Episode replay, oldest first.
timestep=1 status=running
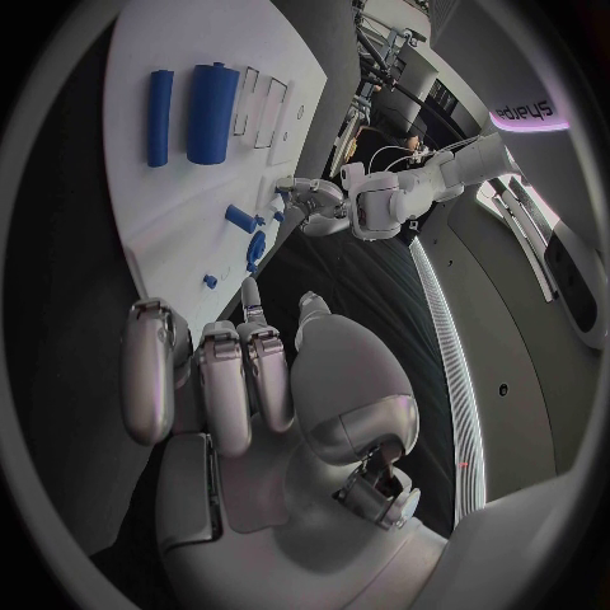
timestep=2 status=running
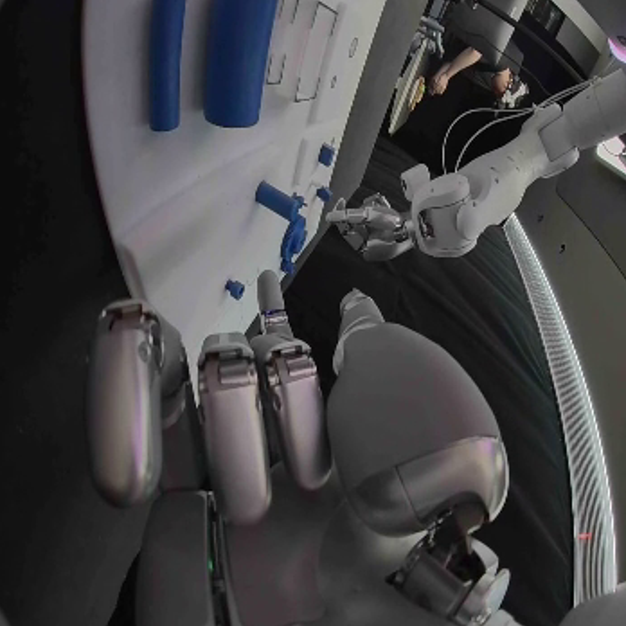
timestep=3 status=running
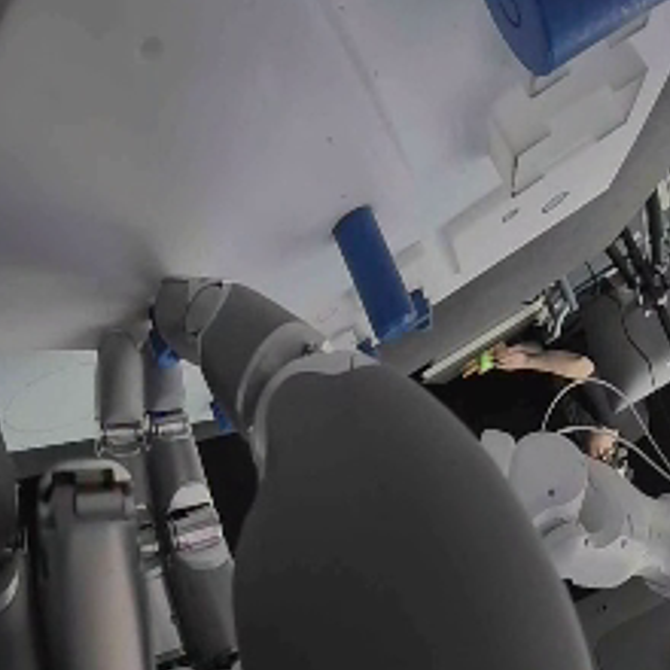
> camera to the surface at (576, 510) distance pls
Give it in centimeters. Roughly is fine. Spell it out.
thirty-two centimetres
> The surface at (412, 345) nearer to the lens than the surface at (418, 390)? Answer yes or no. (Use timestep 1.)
no
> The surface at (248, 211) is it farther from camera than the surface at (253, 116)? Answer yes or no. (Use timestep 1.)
yes
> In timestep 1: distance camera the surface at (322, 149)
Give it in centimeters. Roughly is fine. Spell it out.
fifty-two centimetres
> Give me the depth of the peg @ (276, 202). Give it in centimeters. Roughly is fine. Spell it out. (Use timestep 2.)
twenty centimetres
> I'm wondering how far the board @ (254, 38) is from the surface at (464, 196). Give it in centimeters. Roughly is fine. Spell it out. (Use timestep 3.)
seventeen centimetres
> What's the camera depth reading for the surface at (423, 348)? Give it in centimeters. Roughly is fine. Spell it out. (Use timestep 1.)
one hundred thirty-six centimetres
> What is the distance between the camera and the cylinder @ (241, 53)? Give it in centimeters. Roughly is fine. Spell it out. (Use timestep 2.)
nine centimetres
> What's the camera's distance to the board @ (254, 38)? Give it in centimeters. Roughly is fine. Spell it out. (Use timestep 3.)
seven centimetres
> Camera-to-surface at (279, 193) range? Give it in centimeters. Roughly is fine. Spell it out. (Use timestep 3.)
twelve centimetres
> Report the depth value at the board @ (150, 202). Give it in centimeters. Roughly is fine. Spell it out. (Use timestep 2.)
eleven centimetres
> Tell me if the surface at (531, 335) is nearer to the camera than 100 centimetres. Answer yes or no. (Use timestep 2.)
no
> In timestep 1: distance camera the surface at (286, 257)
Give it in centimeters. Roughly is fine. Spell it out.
one hundred twenty-three centimetres
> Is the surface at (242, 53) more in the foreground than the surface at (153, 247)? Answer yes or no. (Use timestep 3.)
yes
